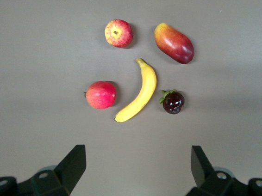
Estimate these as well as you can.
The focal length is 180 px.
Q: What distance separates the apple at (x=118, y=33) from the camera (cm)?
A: roughly 43.5 cm
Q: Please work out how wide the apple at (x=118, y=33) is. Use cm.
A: roughly 6.7 cm
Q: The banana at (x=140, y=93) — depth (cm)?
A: roughly 48.5 cm
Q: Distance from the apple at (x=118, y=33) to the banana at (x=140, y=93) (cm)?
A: roughly 16.4 cm
